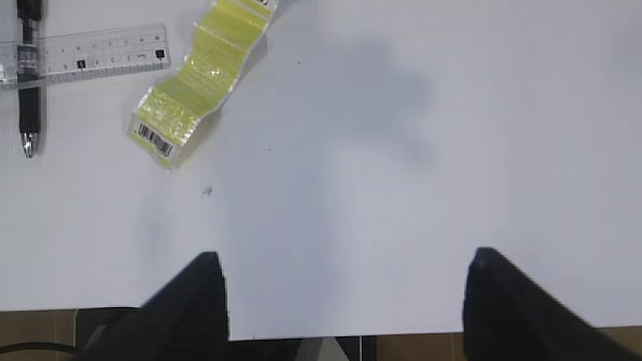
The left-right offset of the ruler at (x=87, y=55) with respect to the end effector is 16 cm left.
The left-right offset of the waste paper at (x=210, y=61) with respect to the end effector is 8 cm left.
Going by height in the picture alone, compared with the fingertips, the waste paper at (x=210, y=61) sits higher.
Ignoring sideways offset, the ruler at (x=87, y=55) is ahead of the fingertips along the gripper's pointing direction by 25 cm.
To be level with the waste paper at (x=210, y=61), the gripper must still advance 24 cm.
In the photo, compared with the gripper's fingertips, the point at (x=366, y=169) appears higher.
